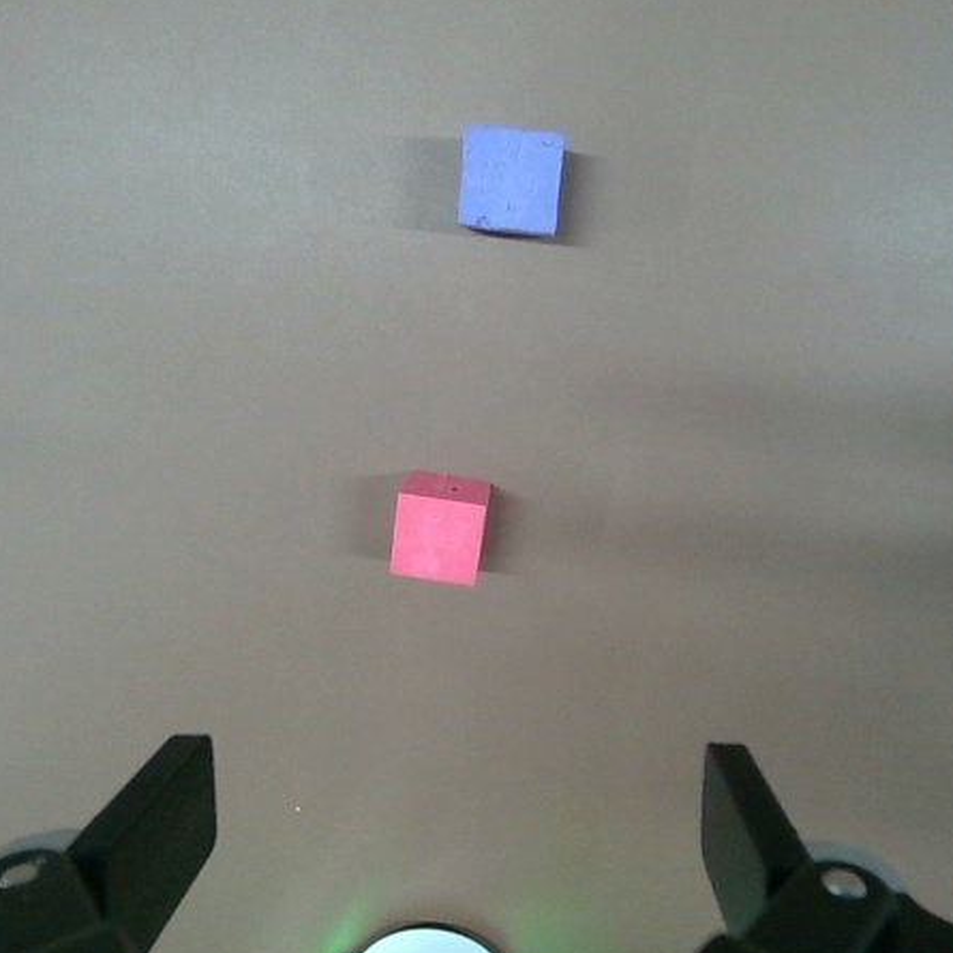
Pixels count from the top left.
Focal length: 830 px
How much jaw opening does the purple-blue cube seen at (512, 165) require?
a. 0.4 inches b. 0.7 inches c. 1.2 inches d. 2.3 inches
d

Tell me if the red-pink cube seen at (442, 508) would slide into a 5 inches opening without touching the sides.
a. No b. Yes
b

Range to the red-pink cube seen at (442, 508)?
a. 38.5 inches b. 7.4 inches c. 12.8 inches d. 22.2 inches
d

